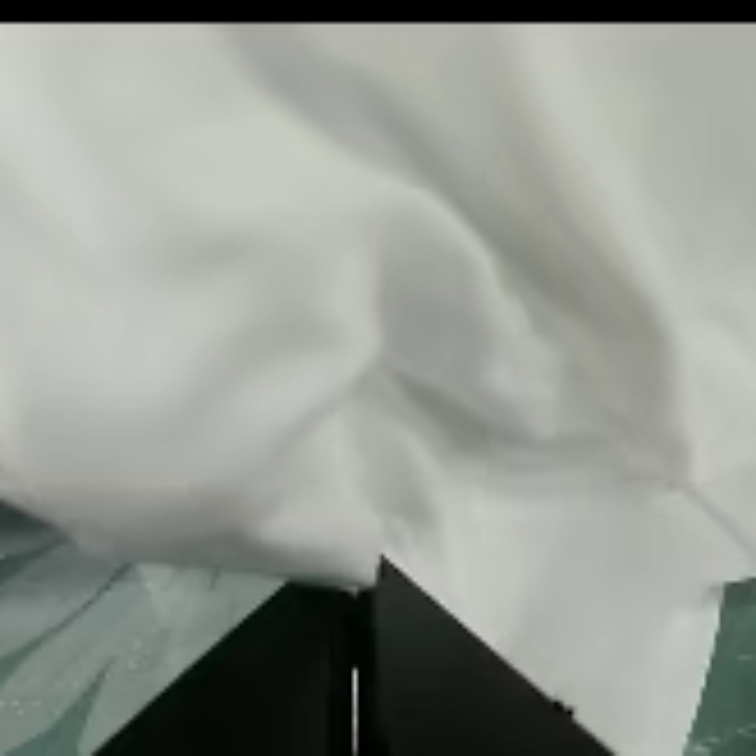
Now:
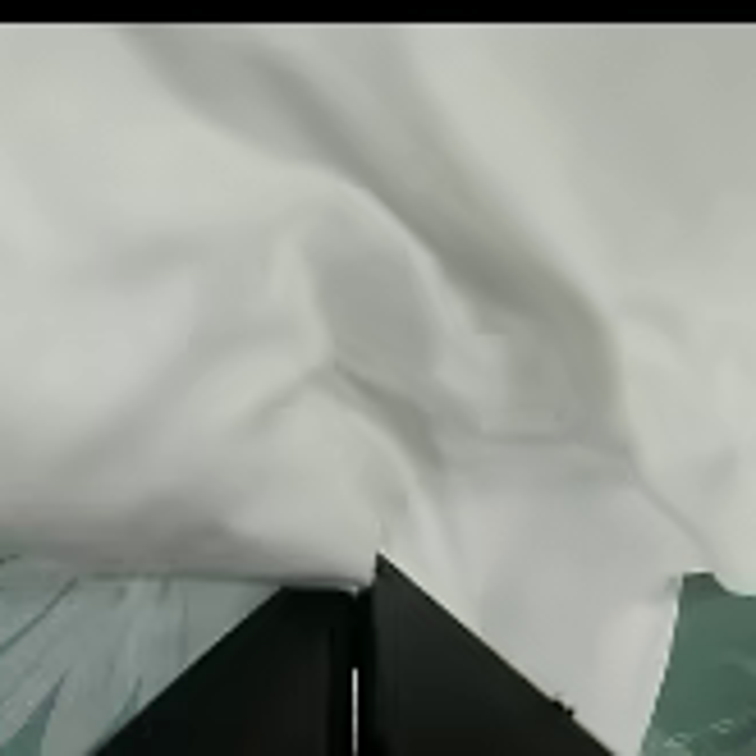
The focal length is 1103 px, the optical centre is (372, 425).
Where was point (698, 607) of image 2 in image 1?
[739, 613]
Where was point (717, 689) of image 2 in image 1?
[746, 695]
